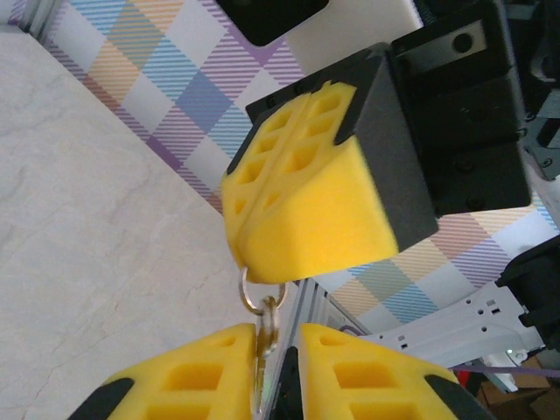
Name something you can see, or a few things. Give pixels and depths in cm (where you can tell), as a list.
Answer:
- small ring [253, 293]
- key [262, 350]: 8.3 cm

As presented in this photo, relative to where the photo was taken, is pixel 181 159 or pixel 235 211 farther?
pixel 181 159

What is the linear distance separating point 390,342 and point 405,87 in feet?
1.237

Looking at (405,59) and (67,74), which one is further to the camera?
(67,74)

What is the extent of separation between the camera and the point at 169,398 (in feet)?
0.190

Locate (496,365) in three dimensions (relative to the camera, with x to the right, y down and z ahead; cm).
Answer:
(23.5, 16.3, 36.0)

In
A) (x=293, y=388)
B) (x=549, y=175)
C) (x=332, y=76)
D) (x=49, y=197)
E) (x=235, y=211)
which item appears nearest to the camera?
(x=235, y=211)

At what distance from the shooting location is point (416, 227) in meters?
0.102

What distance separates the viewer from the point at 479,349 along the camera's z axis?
1.162 ft

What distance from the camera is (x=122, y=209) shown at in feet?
1.714

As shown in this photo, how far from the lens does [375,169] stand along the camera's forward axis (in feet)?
0.278

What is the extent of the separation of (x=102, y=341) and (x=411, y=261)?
0.580 m

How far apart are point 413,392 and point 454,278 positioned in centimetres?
74.7

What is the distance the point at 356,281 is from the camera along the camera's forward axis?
2.493 ft

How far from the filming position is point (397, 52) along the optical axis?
0.120 meters

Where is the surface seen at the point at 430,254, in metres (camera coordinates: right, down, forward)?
(0.317, 0.087, 0.696)

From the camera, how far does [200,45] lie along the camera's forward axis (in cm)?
62.8

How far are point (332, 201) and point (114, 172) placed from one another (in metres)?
0.553
